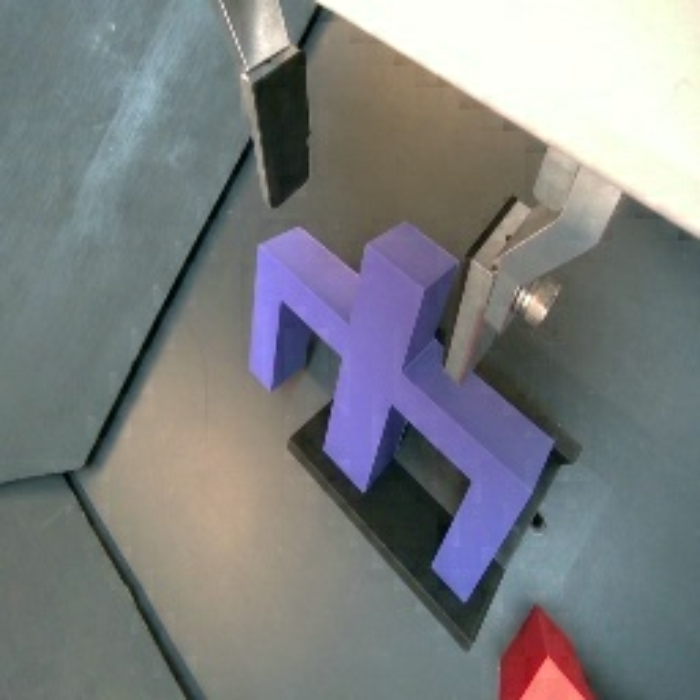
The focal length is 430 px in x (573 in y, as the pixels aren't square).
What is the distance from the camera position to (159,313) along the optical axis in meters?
0.34

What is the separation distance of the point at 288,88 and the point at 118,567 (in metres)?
0.30

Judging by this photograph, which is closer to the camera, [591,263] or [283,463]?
[591,263]

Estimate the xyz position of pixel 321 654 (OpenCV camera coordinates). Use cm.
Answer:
(-1.3, 13.8, 25.5)

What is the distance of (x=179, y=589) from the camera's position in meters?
0.30

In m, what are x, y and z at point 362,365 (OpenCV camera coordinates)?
(0.009, 0.006, 0.201)

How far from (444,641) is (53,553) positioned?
278mm

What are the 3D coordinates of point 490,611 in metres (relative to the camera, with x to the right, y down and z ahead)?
(0.080, 0.105, 0.227)

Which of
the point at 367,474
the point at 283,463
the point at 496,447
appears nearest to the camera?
the point at 496,447

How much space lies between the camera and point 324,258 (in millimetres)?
230

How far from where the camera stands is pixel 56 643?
27.8cm

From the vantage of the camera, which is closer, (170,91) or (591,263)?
(591,263)

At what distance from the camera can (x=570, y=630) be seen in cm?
21.3

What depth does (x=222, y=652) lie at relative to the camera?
278 mm

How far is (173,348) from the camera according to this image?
329mm

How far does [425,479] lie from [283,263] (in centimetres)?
12.0

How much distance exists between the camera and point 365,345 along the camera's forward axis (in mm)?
196

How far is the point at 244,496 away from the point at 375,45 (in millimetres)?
256

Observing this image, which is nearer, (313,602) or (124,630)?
(313,602)

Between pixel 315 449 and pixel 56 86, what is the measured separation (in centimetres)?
25.3

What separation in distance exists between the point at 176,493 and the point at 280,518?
8.6 centimetres

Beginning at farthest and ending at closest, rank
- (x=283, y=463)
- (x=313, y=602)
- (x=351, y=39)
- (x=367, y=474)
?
(x=351, y=39)
(x=283, y=463)
(x=313, y=602)
(x=367, y=474)

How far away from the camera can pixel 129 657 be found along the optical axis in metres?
0.28
